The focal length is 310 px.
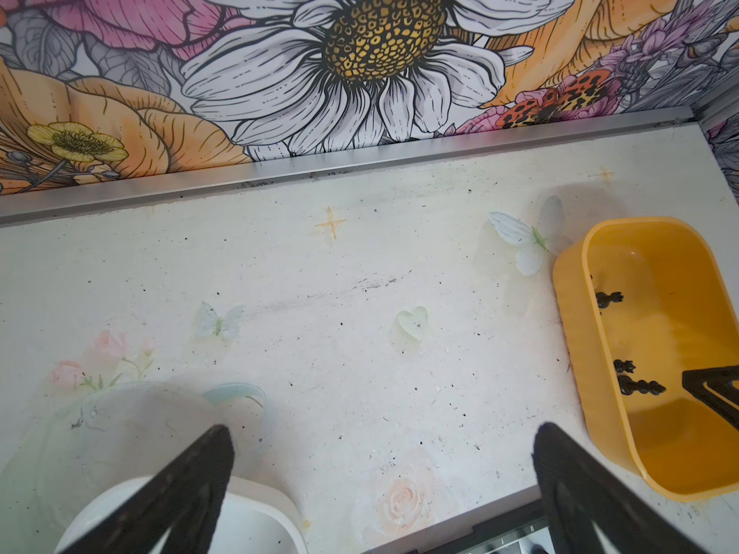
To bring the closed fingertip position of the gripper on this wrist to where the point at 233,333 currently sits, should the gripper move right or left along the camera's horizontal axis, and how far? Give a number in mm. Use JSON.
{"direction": "left", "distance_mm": 137}

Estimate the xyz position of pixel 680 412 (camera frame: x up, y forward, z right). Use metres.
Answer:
(-0.144, 0.340, 0.355)

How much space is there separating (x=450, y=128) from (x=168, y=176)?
0.342 metres

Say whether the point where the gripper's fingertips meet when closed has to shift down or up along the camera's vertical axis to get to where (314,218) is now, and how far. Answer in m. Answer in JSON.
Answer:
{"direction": "up", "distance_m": 0.110}

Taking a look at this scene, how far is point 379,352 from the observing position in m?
0.324

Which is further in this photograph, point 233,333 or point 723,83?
point 723,83

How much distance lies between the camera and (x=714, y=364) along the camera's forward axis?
12.60 inches

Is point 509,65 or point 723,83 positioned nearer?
point 509,65

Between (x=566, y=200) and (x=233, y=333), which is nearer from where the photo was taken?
(x=233, y=333)

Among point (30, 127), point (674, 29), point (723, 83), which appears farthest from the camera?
point (723, 83)

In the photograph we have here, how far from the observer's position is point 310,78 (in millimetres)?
279

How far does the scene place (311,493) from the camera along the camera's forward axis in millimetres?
291

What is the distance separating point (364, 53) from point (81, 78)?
21.6 cm

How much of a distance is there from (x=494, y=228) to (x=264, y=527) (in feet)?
1.194

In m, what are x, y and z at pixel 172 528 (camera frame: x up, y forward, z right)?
(-0.050, 0.071, -0.042)

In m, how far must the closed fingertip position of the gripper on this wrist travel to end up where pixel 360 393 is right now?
0.227

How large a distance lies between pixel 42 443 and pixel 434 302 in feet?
1.201

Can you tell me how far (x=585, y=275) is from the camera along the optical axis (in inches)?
11.63

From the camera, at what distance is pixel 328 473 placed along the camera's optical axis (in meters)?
0.296

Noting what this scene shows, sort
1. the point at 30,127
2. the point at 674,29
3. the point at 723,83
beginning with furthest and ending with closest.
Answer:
1. the point at 723,83
2. the point at 674,29
3. the point at 30,127

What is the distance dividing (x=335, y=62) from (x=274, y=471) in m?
0.345

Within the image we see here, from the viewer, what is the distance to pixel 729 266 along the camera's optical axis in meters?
0.395

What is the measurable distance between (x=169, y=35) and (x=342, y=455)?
345 millimetres

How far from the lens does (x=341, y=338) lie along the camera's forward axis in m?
0.324

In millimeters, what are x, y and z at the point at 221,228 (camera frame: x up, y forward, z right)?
(48, 336, -155)

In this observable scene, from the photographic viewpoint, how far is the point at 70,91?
0.814 feet

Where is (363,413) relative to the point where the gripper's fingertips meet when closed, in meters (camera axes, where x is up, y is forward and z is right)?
(-0.077, 0.215, -0.009)
